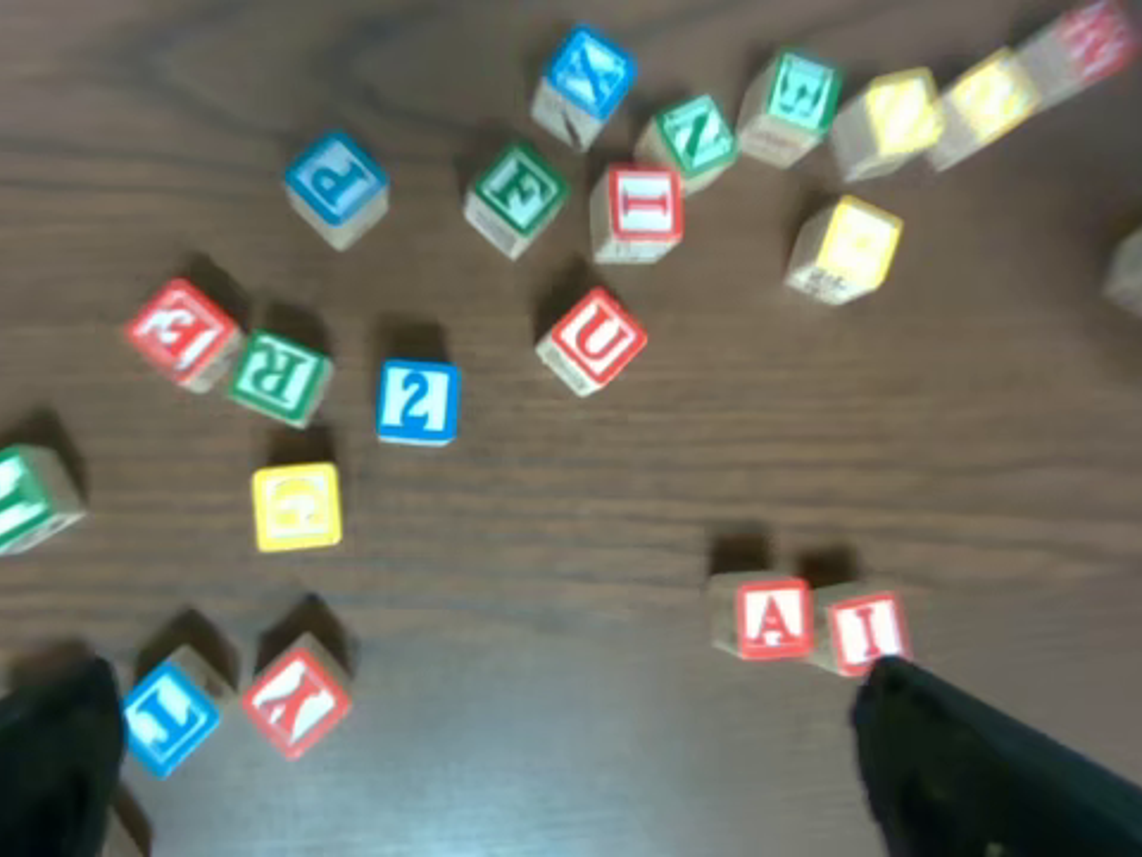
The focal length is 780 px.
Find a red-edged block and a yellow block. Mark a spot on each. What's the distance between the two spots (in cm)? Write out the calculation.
Red-edged block: at (182, 332), depth ≈ 28.8 cm
Yellow block: at (298, 522), depth ≈ 28.8 cm
Gap in the image plane ≈ 8.3 cm
Depth gap = 28.8 − 28.8 = 0.0 cm
Distance = √(gap in the image plane² + depth gap²) = √(8.3² + 0.0²) = 8.3 cm
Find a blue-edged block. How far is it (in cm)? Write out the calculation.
Pixel: (419, 384)
Edge pixels: (378, 400), (459, 405)
Apparent span = √((459 − 378)² + (405 − 400)²) = 81 px
Physical span ≈ 3.1 cm
Distance from the camera = focal length × physical span ÷ apparent span = 780 × 3.1 ÷ 81 = 29.9 cm
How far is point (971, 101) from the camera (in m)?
0.34
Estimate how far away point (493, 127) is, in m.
0.34
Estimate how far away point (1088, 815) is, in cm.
6.1
